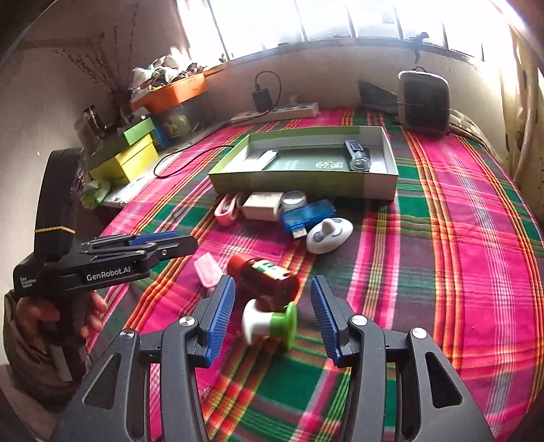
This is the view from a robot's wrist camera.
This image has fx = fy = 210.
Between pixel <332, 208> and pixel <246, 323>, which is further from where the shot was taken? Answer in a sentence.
Pixel <332, 208> is further.
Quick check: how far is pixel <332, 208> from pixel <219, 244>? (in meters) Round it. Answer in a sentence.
I get 0.12 m.
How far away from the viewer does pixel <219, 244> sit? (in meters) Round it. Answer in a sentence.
It's 0.22 m away.
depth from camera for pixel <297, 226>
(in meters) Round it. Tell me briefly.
Roughly 0.20 m from the viewpoint.
